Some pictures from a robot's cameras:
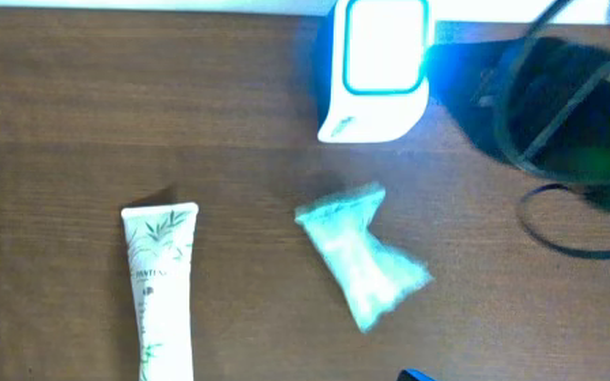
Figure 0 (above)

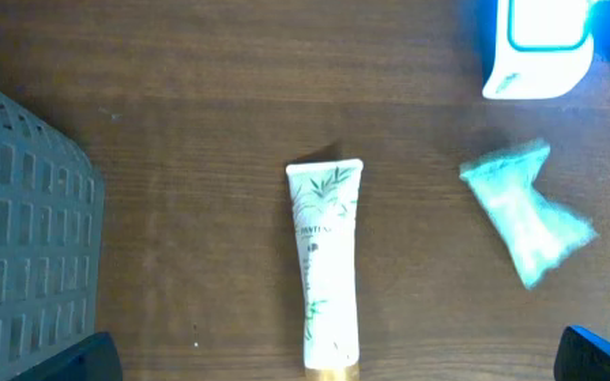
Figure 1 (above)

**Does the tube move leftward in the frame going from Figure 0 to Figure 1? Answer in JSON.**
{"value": "no"}

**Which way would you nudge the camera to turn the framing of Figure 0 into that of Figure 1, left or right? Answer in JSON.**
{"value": "left"}

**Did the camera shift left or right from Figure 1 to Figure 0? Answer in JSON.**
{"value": "right"}

